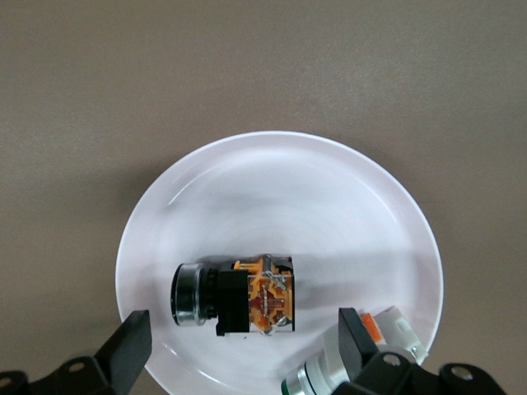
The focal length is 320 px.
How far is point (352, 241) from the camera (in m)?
0.188
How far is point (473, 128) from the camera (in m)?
0.177
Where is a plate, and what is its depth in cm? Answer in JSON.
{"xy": [297, 195], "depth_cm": 18.4}
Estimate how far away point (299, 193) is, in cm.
18.4
